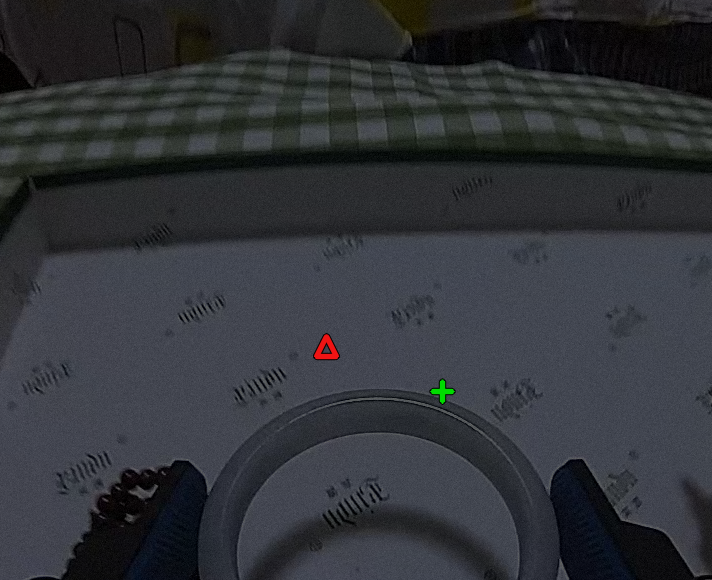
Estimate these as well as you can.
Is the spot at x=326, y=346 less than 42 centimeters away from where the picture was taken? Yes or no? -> yes
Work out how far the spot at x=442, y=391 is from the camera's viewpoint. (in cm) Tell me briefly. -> It's 18.5 centimeters away.
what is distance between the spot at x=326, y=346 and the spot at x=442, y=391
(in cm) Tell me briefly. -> Somewhere around 4.1 centimeters.
